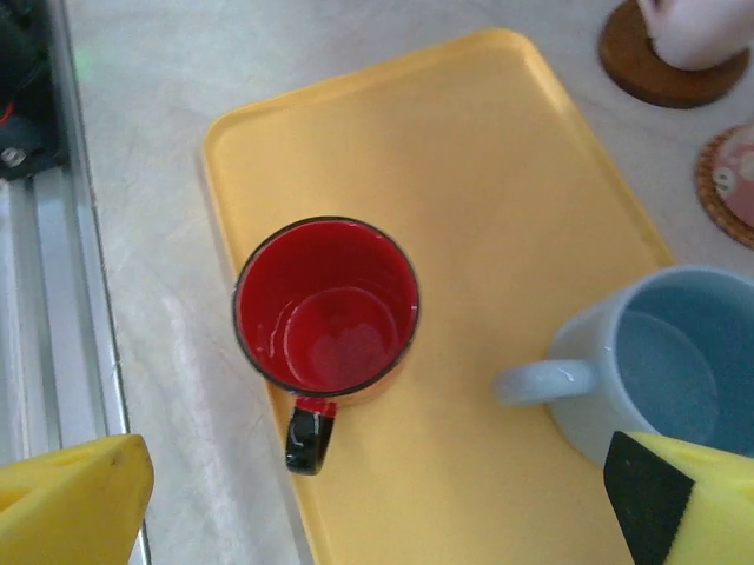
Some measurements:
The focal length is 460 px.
Operator: Is the woven coaster at x=742, y=232 sitting left or right of the fingertips? Tell me briefly.
Robot: Going by the photo, right.
Operator: Forward distance along the tool axis, fingertips to the woven coaster at x=742, y=232 (cm)? Tell me briefly.
Robot: I'd say 22 centimetres.
Operator: Operator check: the light blue cup left or right of TCP? Tell me briefly.
Robot: Right for the light blue cup.
Operator: how far ahead of the gripper tips is the light blue cup along its axis
Give it in cm. Tell me briefly.
Robot: 16 centimetres forward.
